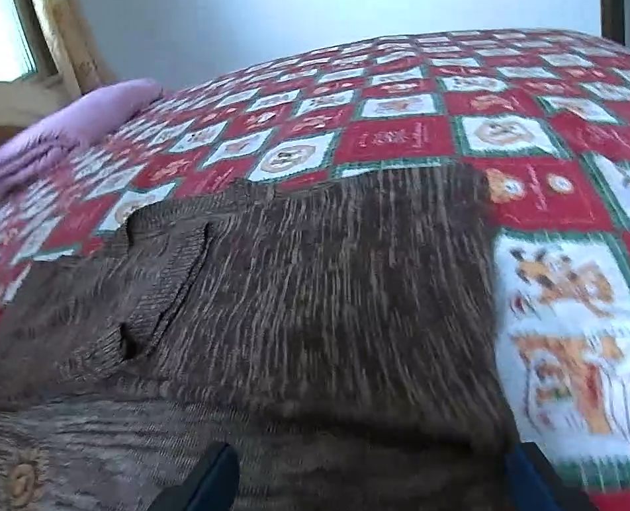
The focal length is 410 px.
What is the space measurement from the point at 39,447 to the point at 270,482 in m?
0.160

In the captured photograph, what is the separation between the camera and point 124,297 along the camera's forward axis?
244mm

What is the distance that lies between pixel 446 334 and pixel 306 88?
1.930 feet

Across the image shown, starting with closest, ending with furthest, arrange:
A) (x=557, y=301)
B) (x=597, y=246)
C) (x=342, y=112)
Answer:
(x=557, y=301)
(x=597, y=246)
(x=342, y=112)

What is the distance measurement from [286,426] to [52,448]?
0.148 meters

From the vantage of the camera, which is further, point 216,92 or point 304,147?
point 216,92

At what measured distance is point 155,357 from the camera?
192 millimetres

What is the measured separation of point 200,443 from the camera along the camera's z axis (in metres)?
0.146

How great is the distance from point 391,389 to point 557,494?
74 mm

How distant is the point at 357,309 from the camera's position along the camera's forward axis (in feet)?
0.563

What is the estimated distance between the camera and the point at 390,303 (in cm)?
16.8

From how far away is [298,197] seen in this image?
0.264 metres

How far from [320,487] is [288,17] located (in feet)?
6.973

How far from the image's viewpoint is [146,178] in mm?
489

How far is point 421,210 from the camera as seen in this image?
218 mm

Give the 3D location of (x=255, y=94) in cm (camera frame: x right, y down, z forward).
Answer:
(-11.3, -29.6, 69.9)

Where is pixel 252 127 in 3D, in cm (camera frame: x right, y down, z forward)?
(-8.7, -17.4, 52.9)

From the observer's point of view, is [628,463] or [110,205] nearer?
[628,463]

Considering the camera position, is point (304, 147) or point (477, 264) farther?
point (304, 147)

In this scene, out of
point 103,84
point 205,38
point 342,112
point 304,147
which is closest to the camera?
point 304,147

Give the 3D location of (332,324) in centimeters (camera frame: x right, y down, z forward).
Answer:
(0.7, 2.9, 16.9)

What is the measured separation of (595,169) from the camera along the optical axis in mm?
238

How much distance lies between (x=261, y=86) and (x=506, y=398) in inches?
29.41
